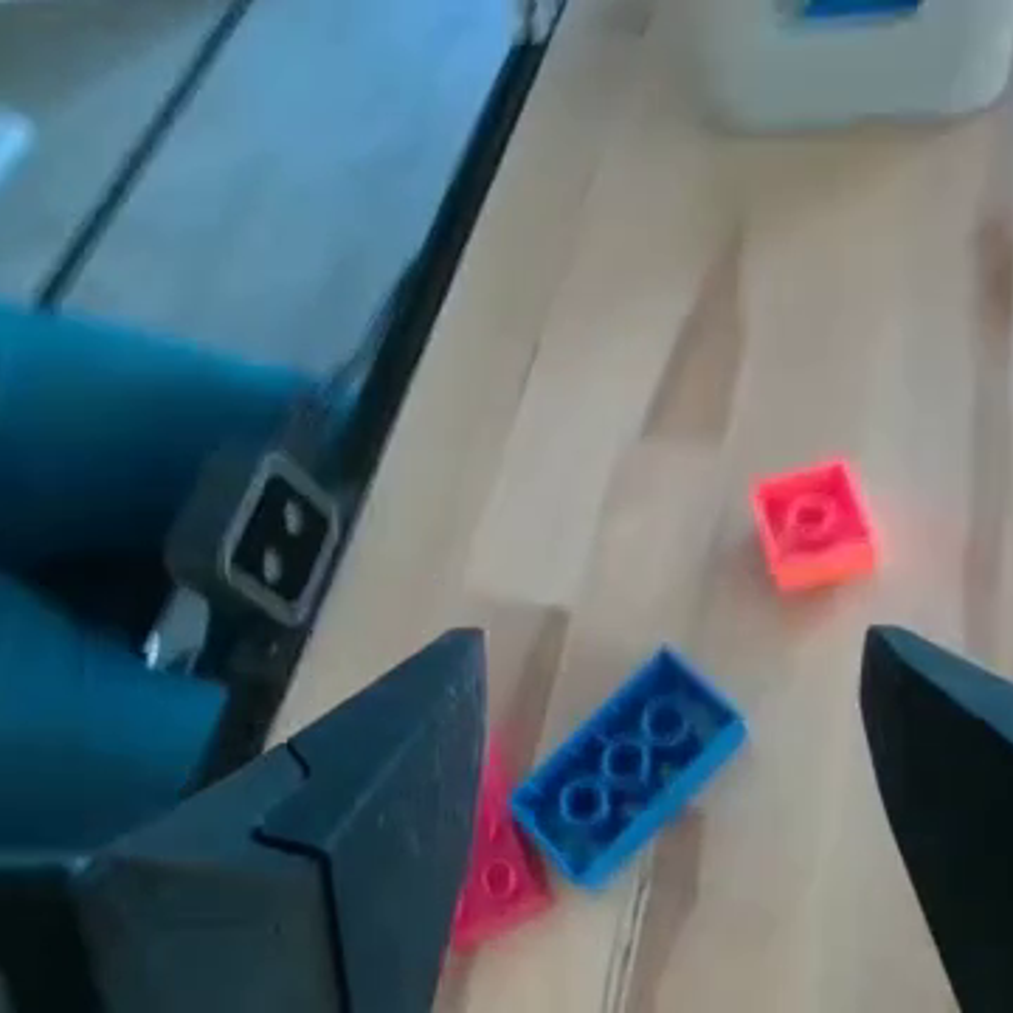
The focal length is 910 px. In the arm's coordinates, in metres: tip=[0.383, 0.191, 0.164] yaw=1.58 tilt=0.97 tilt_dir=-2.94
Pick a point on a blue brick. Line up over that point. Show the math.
Blue brick: pixel (631, 761)
Where the gripper would land: (798, 910)
Offset right in the image ≈ -0.042 m
Offset up in the image ≈ 0.039 m
Image right, in the arm's axes = (cos(yaw), sin(yaw)) = (cos(1.58), sin(1.58)) = (-0.009, 1.000)
Image up, in the arm's axes = (-sin(yaw), cos(yaw)) = (-1.000, -0.009)
Move = offset right * image right + offset up * image up = -0.042 * (-0.009, 1.000) + 0.039 * (-1.000, -0.009) = (-0.039, -0.042) m
Goal = tip + move = (0.383, 0.191) + (-0.039, -0.042) = (0.344, 0.149) m
Length of the move = sqrt((-0.039)^2 + (-0.042)^2) = 0.057 m
Lined up before the move (within 0.02 m)? 0.057 >= 0.02, so no
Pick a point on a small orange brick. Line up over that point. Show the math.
Small orange brick: pixel (811, 527)
Where the gripper would land: (798, 910)
Offset right in the image ≈ 0.017 m
Offset up in the image ≈ 0.106 m
Image right, in the arm's axes = (cos(yaw), sin(yaw)) = (cos(1.58), sin(1.58)) = (-0.009, 1.000)
Image up, in the arm's axes = (-sin(yaw), cos(yaw)) = (-1.000, -0.009)
Move = offset right * image right + offset up * image up = 0.017 * (-0.009, 1.000) + 0.106 * (-1.000, -0.009) = (-0.106, 0.016) m
Goal = tip + move = (0.383, 0.191) + (-0.106, 0.016) = (0.277, 0.207) m
Length of the move = sqrt((-0.106)^2 + 0.016^2) = 0.107 m
Lined up before the move (within 0.02 m)? 0.107 >= 0.02, so no
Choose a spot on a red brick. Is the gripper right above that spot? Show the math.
Red brick: pixel (499, 865)
Where the gripper would land: (798, 910)
Offset right in the image ≈ -0.078 m
Offset up in the image ≈ 0.012 m
Image right, in the arm's axes = (cos(yaw), sin(yaw)) = (cos(1.58), sin(1.58)) = (-0.009, 1.000)
Image up, in the arm's axes = (-sin(yaw), cos(yaw)) = (-1.000, -0.009)
Move = offset right * image right + offset up * image up = -0.078 * (-0.009, 1.000) + 0.012 * (-1.000, -0.009) = (-0.011, -0.078) m
Goal = tip + move = (0.383, 0.191) + (-0.011, -0.078) = (0.372, 0.113) m
Length of the move = sqrt((-0.011)^2 + (-0.078)^2) = 0.079 m
Lined up (within 0.02 m)? 0.079 >= 0.02, so no
